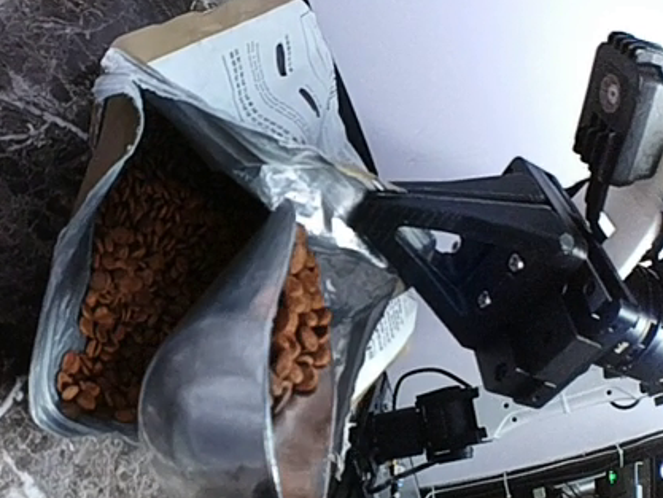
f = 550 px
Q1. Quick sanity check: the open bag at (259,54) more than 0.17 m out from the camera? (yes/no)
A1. yes

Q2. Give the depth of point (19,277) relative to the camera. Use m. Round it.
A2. 0.21 m

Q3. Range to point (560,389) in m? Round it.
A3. 0.21 m

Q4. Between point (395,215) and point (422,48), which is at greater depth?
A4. point (422,48)

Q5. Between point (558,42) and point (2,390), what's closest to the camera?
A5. point (2,390)

